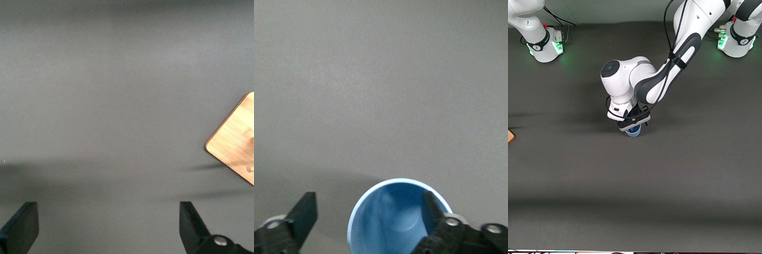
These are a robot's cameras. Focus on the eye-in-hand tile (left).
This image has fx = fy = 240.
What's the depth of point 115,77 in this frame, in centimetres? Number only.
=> 53.2
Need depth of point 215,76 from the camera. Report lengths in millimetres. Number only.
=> 524
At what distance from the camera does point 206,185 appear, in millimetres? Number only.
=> 565
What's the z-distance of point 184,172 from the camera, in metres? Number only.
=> 0.563
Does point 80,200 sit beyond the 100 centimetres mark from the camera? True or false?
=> false
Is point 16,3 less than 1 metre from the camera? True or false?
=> true
